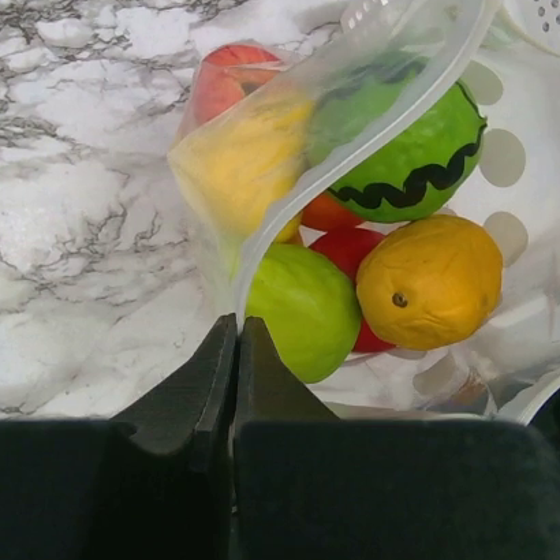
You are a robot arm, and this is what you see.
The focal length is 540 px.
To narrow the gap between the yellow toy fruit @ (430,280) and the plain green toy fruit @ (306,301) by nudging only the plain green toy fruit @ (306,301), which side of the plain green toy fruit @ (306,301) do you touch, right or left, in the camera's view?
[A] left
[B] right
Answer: [A] left
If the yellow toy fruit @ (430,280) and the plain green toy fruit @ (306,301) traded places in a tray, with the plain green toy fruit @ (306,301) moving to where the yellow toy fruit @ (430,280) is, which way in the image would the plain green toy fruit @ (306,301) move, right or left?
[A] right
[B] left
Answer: [A] right
